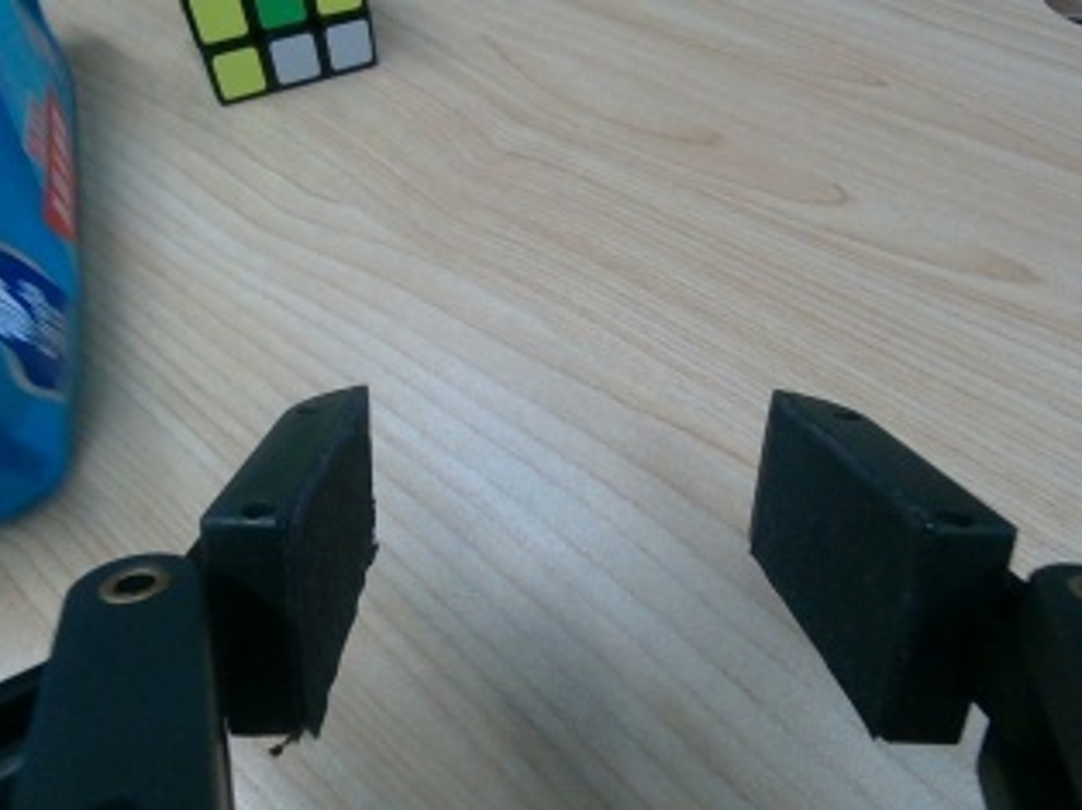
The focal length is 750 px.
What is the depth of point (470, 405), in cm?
16.8
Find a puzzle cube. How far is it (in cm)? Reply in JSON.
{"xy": [277, 43], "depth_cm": 23.7}
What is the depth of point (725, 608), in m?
0.14
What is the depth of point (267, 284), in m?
0.19
